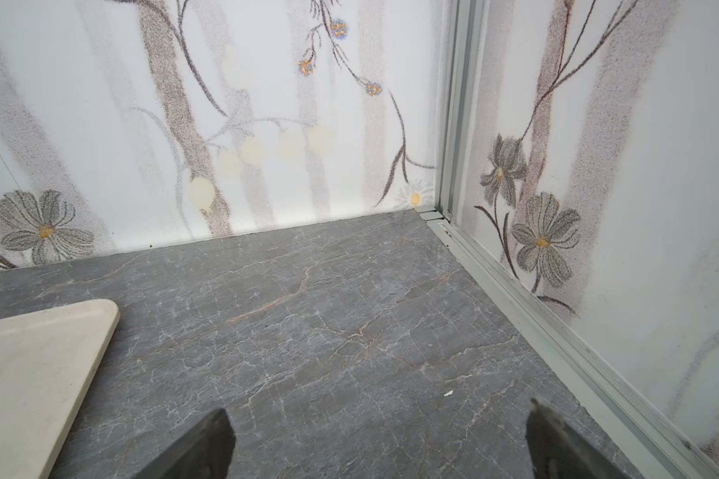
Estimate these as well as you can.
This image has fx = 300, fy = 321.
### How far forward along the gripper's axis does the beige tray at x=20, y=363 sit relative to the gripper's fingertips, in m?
0.133 metres.

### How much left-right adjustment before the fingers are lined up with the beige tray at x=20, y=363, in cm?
31.7 centimetres left.

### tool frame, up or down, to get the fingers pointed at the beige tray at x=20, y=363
Down.

